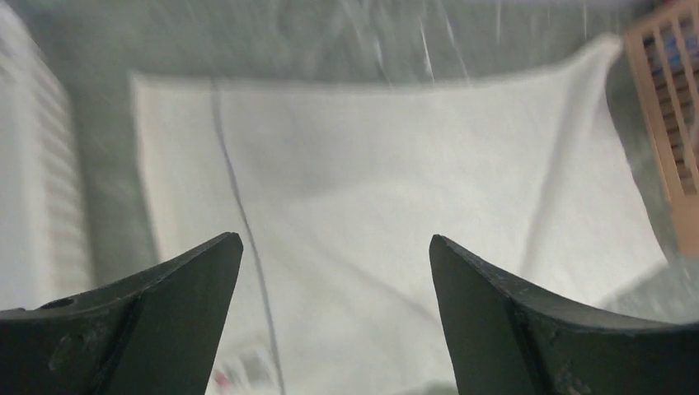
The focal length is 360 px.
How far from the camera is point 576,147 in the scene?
0.44 meters

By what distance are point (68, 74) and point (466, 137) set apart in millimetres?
372

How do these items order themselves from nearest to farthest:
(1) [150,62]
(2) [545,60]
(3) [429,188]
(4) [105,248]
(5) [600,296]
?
1. (4) [105,248]
2. (1) [150,62]
3. (3) [429,188]
4. (5) [600,296]
5. (2) [545,60]

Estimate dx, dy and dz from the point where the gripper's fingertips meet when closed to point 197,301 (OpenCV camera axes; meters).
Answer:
(-0.040, 0.014, -0.041)

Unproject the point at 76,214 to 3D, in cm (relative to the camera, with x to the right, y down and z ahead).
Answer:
(-20.0, 1.1, 25.8)

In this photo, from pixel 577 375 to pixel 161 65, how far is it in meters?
0.35

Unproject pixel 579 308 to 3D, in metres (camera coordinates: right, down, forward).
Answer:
(0.051, 0.024, 0.078)

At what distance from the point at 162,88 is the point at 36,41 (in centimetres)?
9.5

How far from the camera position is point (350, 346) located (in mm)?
313

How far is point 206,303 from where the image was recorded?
116mm

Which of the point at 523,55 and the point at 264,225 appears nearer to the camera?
the point at 264,225

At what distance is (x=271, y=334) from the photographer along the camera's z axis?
0.29 m

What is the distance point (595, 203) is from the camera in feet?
1.43

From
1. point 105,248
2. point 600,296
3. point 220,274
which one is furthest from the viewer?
point 600,296

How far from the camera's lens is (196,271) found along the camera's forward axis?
108mm

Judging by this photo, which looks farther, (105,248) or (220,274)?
(105,248)

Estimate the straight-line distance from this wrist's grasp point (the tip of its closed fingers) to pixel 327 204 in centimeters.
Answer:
18.0

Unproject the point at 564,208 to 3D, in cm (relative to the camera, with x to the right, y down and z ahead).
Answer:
(25.6, 1.1, 41.8)

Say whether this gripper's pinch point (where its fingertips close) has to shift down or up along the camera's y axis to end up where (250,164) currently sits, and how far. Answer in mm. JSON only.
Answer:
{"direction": "up", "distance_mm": 49}

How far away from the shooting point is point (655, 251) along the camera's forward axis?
45.6cm

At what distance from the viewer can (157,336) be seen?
8.6cm

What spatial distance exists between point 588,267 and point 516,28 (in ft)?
1.00

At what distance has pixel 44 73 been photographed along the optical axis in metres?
0.26

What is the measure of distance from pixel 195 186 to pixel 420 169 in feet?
0.70

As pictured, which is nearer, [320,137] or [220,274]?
[220,274]

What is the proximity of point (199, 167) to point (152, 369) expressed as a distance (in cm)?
23.8

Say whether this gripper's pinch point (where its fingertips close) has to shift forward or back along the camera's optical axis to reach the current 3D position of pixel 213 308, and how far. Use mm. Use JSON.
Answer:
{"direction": "back", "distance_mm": 27}
